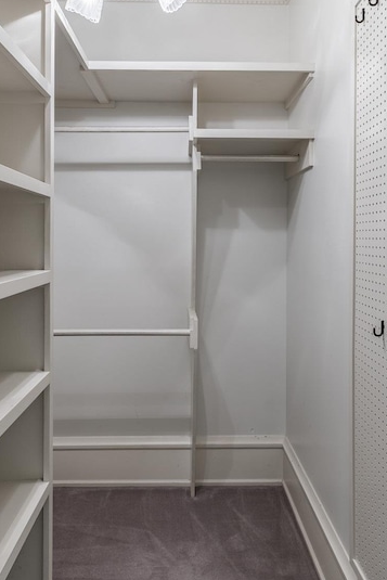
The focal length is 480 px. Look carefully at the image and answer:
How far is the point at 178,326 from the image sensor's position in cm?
269

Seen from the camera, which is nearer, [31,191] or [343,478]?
[31,191]

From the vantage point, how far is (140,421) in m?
2.71

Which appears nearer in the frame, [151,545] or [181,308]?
[151,545]

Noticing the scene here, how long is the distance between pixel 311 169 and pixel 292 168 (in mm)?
332

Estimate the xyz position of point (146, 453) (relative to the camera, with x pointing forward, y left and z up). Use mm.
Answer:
(2682, 263, -903)

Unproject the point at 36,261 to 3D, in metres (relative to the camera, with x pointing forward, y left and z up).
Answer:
(1.39, 0.46, 0.08)

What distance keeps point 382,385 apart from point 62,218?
187cm

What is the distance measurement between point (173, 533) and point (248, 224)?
1584 millimetres

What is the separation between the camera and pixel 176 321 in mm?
2693

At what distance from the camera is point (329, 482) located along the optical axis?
1.90 meters

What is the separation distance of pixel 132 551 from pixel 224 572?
0.41m

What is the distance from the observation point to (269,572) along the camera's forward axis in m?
1.98

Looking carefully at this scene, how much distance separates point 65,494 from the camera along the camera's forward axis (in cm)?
256

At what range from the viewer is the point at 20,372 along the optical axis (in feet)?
4.58

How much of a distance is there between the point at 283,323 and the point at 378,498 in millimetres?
1379

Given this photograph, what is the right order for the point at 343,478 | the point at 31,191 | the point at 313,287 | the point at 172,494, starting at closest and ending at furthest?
1. the point at 31,191
2. the point at 343,478
3. the point at 313,287
4. the point at 172,494

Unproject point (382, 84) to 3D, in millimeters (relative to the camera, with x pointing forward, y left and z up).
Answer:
(1358, -521, 574)

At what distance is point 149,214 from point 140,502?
1516 mm

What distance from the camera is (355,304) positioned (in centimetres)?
159

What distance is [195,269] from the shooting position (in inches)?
97.3

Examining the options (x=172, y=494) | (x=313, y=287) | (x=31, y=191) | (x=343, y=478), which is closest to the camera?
(x=31, y=191)

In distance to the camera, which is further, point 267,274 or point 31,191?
point 267,274
